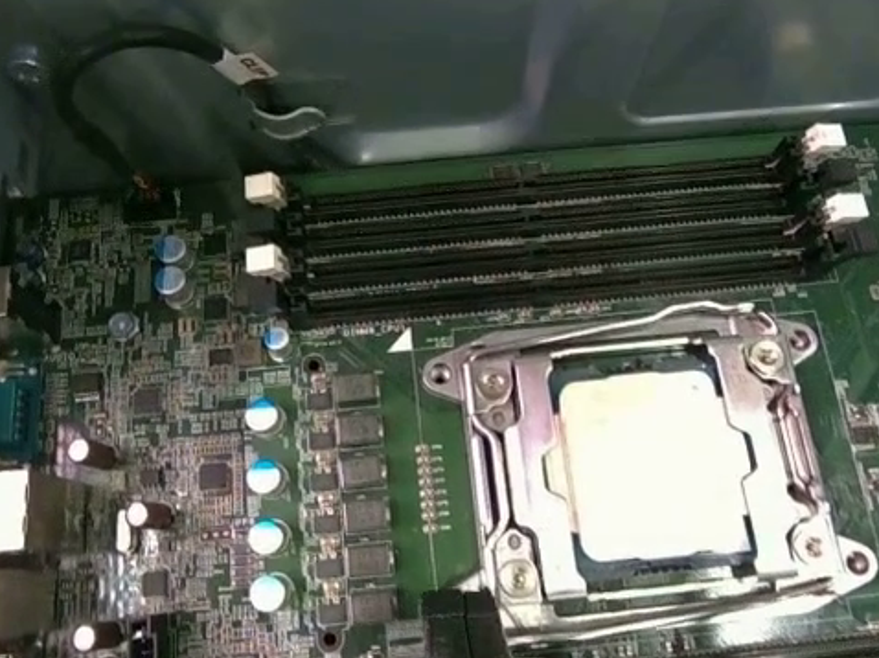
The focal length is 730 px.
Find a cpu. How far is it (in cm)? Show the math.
Location: (651, 465)
Opposite edges: (645, 372), (662, 557)
Apparent size = √((662 - 645)² + (557 - 372)²) = 186 px
Real size ≈ 4.3 cm
Distance = focal length · real size / apparent size = 730 · 4.3 / 186 = 16.9 cm
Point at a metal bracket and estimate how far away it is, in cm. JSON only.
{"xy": [789, 495], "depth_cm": 17.4}
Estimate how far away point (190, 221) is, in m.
0.201
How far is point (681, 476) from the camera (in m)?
0.171
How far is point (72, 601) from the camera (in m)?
0.171
